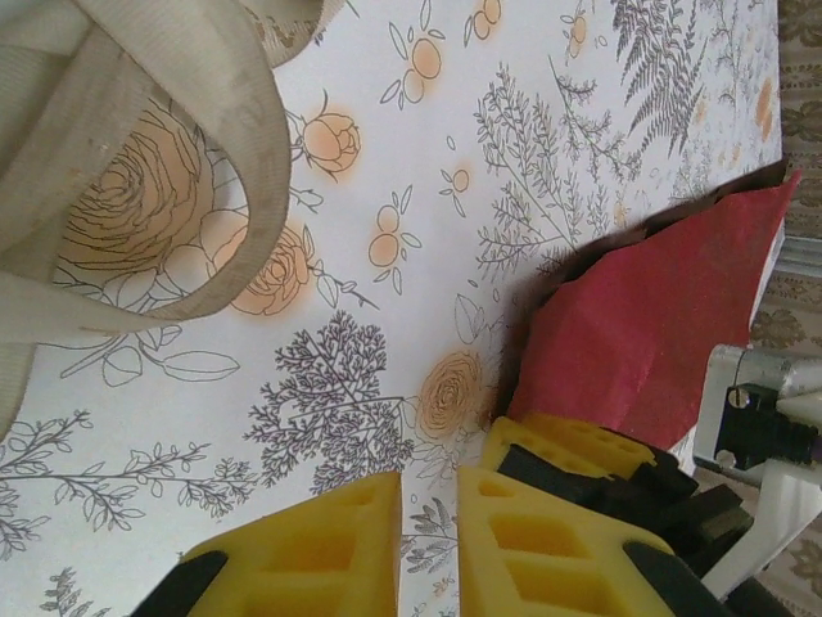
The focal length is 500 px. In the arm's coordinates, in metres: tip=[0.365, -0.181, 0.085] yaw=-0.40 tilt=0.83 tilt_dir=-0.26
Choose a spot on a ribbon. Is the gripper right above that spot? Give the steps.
Ribbon: pixel (263, 129)
Going straight down, the gripper lands at: (241, 378)
Gap right in the image ≈ 0.003 m
Gap up in the image ≈ 0.064 m
Image right, in the arm's axes = (cos(yaw), sin(yaw)) = (cos(-0.40), sin(-0.40)) = (0.921, -0.389)
Image up, in the arm's axes = (-sin(yaw), cos(yaw)) = (0.389, 0.921)
Move = gap right × image right + gap up × image up = 0.003 × (0.921, -0.389) + 0.064 × (0.389, 0.921) = (0.028, 0.058) m
Target = tip + move = (0.365, -0.181) + (0.028, 0.058) = (0.393, -0.123) m
Length of the move = √(0.028² + 0.058²) = 0.064 m
Lined up (within 0.02 m)? 0.064 ≥ 0.02, so no
